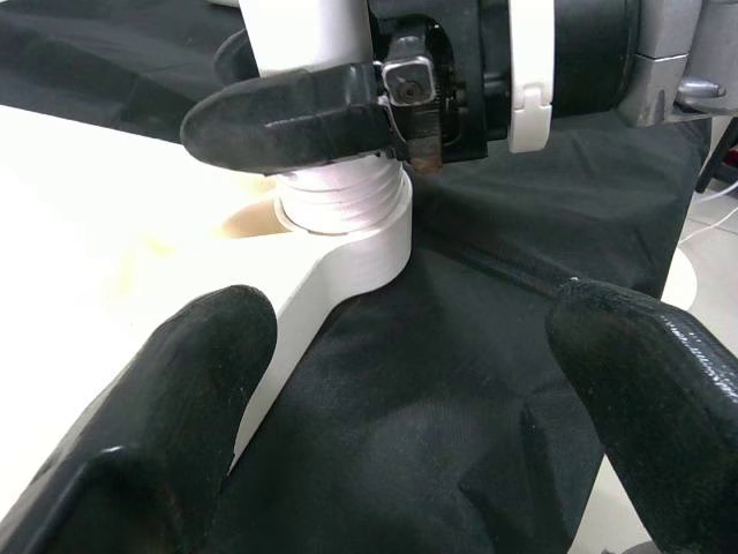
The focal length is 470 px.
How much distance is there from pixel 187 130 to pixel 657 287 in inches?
7.23

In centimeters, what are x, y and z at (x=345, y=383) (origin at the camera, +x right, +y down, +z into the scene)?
(-1.1, 3.8, 16.8)

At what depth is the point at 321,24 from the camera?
117 millimetres

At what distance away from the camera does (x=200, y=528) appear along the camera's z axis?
0.067m

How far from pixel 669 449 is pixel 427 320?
0.398ft

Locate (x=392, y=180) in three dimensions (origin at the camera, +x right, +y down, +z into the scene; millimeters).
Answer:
(6, -34, 165)

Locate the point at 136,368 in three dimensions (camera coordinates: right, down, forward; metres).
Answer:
(-0.034, 0.013, 0.065)

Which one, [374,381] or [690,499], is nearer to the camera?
[690,499]

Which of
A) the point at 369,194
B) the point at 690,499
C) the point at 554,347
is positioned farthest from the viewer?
the point at 369,194

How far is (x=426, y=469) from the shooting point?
0.484 feet

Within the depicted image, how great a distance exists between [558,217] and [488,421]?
10.4cm

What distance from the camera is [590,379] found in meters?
0.086

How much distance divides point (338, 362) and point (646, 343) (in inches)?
4.72

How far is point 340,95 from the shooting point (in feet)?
0.362

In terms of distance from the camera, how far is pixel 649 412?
0.222 ft

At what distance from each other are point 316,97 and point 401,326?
0.323ft

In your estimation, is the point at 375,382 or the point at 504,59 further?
the point at 375,382

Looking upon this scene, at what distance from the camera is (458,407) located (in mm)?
159

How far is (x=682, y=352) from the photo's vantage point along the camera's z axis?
0.065 m

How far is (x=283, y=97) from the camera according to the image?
4.52 inches

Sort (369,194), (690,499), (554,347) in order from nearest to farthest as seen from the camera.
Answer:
(690,499) < (554,347) < (369,194)

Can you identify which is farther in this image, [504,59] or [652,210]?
[652,210]

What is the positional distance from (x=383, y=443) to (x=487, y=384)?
1.63 inches
